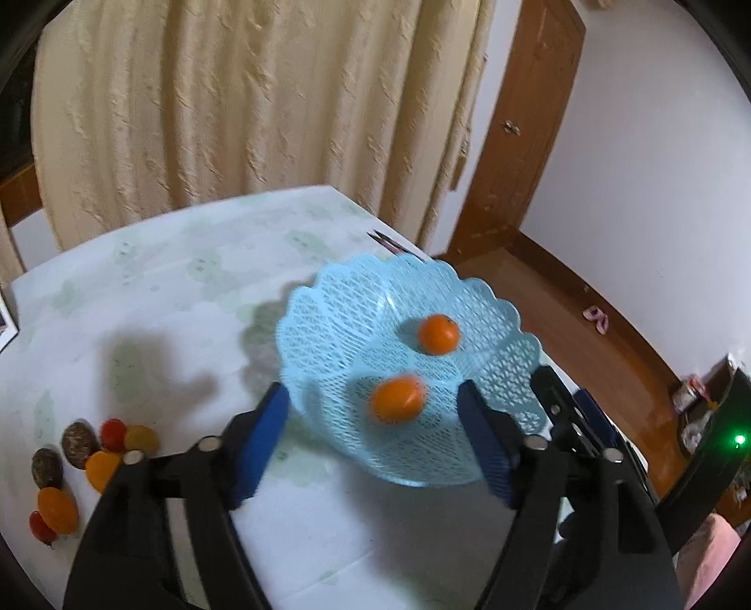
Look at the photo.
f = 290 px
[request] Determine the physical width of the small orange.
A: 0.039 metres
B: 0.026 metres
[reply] A
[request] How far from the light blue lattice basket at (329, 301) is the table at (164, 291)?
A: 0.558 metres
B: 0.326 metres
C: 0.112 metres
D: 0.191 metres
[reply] D
